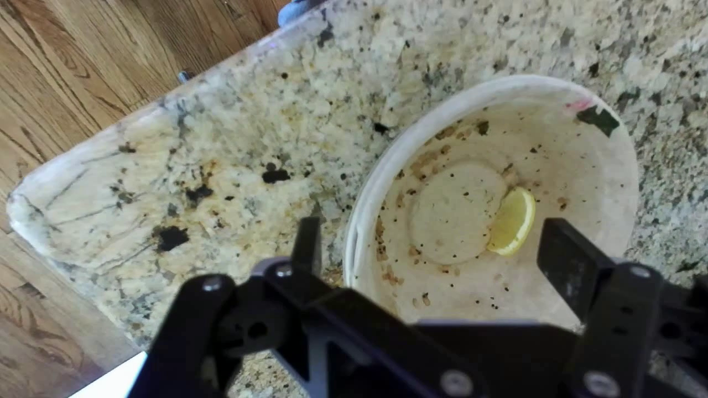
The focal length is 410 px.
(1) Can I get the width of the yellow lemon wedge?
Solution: 0.028m
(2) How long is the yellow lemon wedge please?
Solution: 0.054m
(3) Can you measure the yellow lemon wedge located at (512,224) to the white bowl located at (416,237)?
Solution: 0.075m
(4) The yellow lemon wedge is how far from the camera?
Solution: 0.312m
